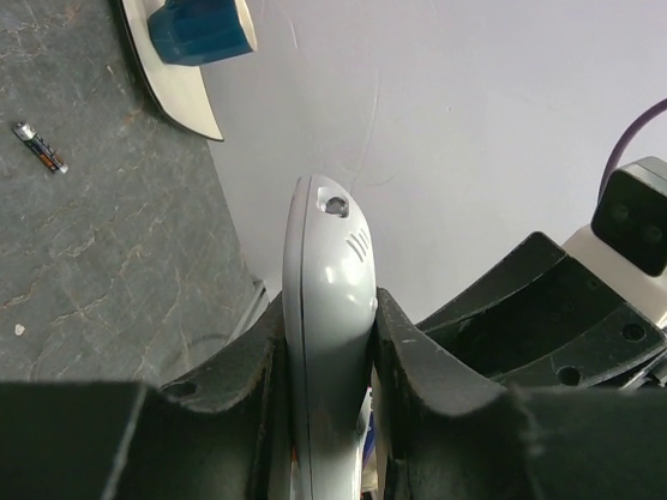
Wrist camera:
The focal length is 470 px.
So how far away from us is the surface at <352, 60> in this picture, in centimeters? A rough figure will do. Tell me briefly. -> In camera coordinates, the surface at <352, 60> has a depth of 70 cm.
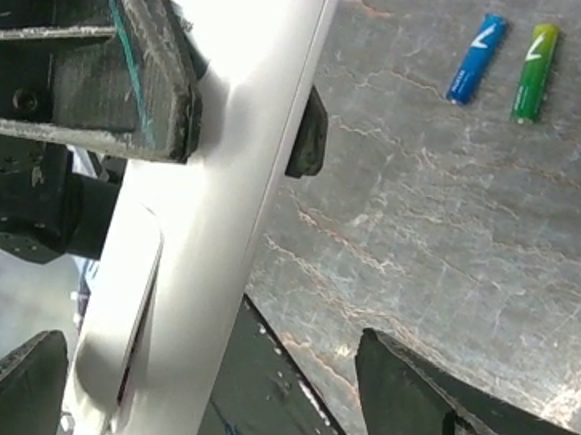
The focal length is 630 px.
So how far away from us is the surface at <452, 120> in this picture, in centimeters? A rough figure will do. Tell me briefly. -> In camera coordinates, the surface at <452, 120> has a depth of 32 cm.
